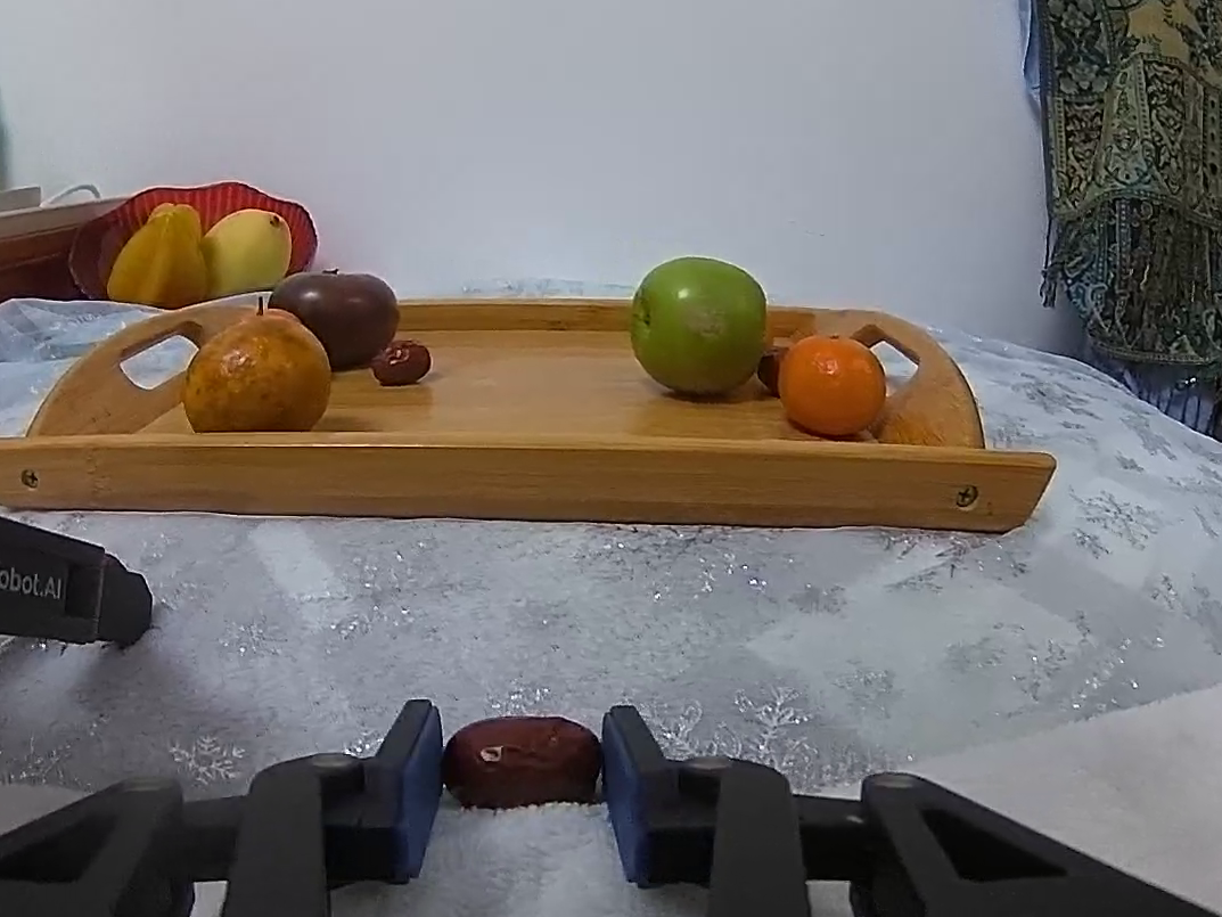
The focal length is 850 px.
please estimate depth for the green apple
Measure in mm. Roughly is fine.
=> 325
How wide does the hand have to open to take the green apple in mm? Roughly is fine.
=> 56
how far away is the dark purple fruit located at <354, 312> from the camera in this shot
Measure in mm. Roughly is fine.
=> 392
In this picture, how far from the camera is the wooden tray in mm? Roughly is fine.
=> 250
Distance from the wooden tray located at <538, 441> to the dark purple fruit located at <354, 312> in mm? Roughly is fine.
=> 182
